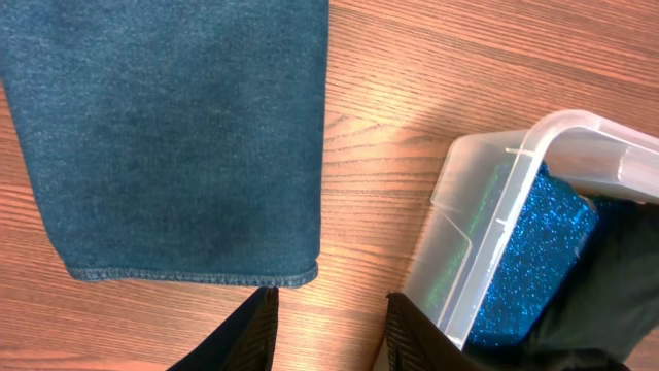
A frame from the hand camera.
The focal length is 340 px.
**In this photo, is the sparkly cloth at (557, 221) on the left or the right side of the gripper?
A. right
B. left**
A

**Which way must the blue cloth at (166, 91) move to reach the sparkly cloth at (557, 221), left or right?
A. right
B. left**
A

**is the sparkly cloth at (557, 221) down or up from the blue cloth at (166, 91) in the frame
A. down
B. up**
A

